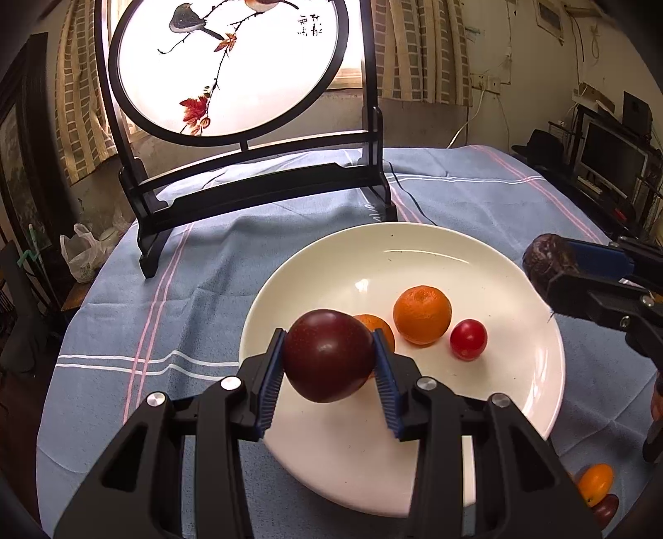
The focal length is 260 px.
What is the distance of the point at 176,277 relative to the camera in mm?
274

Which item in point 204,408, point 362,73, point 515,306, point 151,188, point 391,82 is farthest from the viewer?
point 391,82

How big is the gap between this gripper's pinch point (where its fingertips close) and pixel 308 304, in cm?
9.4

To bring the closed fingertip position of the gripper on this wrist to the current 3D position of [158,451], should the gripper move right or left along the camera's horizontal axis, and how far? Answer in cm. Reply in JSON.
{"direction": "left", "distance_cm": 4.5}

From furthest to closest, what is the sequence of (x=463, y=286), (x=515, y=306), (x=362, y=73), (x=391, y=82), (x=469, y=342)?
(x=391, y=82) > (x=362, y=73) > (x=463, y=286) > (x=515, y=306) > (x=469, y=342)

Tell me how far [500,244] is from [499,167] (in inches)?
12.86

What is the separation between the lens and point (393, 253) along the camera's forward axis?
0.847ft

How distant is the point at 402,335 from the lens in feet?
0.596

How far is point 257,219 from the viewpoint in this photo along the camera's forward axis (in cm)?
34.6

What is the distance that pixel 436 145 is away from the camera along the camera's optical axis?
965 mm

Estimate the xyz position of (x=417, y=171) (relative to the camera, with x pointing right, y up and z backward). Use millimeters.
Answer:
(170, 193, -440)

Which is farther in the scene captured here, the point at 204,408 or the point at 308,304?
the point at 308,304

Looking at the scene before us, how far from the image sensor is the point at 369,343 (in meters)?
0.104

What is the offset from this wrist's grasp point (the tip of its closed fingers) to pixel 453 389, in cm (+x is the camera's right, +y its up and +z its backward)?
(9.2, -5.0, -2.6)

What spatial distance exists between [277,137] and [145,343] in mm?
920

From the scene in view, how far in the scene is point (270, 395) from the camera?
0.082m

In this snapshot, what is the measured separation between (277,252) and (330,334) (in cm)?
21.4

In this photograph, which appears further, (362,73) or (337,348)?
(362,73)

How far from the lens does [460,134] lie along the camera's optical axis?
89.4 centimetres

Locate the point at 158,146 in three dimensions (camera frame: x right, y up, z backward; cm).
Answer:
(-72.4, 54.2, -81.3)

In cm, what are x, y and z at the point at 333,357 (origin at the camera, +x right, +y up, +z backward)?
(0.2, -3.2, -9.3)

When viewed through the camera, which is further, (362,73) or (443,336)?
(362,73)

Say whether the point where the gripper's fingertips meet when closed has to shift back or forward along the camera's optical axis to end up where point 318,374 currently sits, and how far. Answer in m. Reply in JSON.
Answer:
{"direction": "back", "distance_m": 0.038}

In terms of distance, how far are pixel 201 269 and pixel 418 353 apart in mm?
251

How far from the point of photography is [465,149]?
0.548 meters

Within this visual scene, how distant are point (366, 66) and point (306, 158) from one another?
28.0 centimetres

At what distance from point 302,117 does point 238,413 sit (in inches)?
40.24
